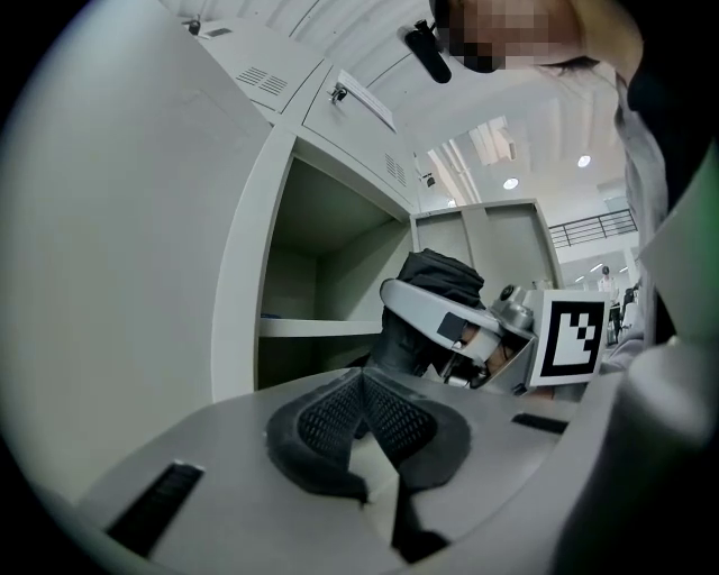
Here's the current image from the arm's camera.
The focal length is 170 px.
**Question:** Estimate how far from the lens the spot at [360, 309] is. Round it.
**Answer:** Close to 41 cm.

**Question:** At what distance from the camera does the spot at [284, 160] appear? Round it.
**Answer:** It's about 14 cm away.

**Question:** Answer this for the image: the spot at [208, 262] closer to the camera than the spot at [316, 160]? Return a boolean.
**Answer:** True

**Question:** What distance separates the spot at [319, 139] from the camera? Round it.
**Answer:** Close to 18 cm.

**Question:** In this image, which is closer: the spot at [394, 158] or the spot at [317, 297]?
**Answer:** Pretty sure it's the spot at [394, 158].

